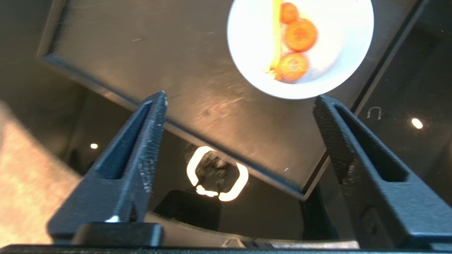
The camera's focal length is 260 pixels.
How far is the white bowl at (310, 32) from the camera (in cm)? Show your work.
Physical size ≈ 12.5 cm
Edge pixels: (227, 32), (372, 32)
Apparent size = 372 - 227 = 145 px
Depth = focal length · physical size / apparent size = 260 · 12.5 / 145 = 22.4 cm
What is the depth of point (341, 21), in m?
0.246
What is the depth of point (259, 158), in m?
0.296
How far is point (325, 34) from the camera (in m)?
0.257
